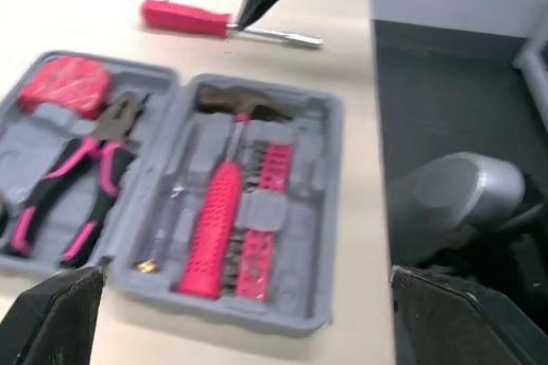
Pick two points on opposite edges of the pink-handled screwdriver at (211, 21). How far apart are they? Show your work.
Actual size ≈ 17.1 cm
Opposite edges: (141, 11), (321, 39)
Size in pixels = √((321 − 141)² + (39 − 11)²) = 182 px
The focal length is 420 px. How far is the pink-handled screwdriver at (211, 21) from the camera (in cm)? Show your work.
Distance = focal length × actual size / size in pixels = 420 × 17.1 / 182 = 39.5 cm
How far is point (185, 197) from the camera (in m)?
0.269
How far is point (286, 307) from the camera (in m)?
0.230
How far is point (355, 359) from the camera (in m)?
0.219
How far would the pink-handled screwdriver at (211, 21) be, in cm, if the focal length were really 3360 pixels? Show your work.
Distance = focal length × actual size / size in pixels = 3360 × 17.1 / 182 = 315.7 cm
